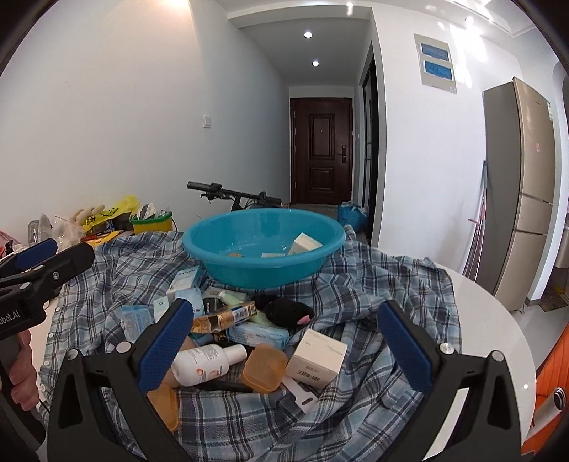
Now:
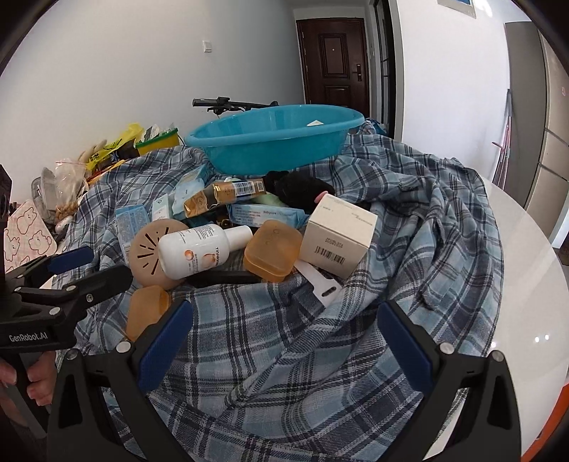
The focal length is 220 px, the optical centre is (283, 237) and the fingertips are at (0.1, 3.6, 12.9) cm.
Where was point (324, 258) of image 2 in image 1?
[304, 377]
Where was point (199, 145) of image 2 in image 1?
[198, 258]
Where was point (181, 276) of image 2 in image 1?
[191, 384]
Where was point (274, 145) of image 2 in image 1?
[265, 268]
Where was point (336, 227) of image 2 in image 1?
[314, 359]
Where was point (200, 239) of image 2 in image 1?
[208, 360]
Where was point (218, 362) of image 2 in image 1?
[222, 447]
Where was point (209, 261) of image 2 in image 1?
[214, 375]
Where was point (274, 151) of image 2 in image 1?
[264, 272]
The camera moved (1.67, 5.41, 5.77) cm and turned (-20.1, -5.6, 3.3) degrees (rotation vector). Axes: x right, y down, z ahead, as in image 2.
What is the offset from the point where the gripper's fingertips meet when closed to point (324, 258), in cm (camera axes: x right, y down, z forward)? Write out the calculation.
Match in image 1: (304, 377)
Lens distortion: too large to triangulate
Depth by eye ≈ 18.4 cm
Right of the camera = (x − centre x) × depth ÷ focal length = (324 − 283) × 18.4 ÷ 220 = 3.4 cm
Down from the camera = (y − centre y) × depth ÷ focal length = (258 − 237) × 18.4 ÷ 220 = 1.8 cm
From the fingertips = (right, down, depth) − fingertips = (3.4, 1.8, 18.4) − (0.1, 3.6, 12.9) = (3.3, -1.8, 5.5) cm
Is that point where the fingertips would close? no
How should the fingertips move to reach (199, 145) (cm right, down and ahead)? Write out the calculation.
Match in image 1: (198, 258)
Lens distortion: too large to triangulate
Depth by eye ≈ 28.6 cm
Right of the camera ≈ -12.4 cm
Down from the camera ≈ -13.7 cm
From the fingertips = (right, down, depth) − fingertips = (-12.4, -13.7, 28.6) − (0.1, 3.6, 12.9) = (-12.5, -17.3, 15.7) cm
Is that point where the fingertips would close? no
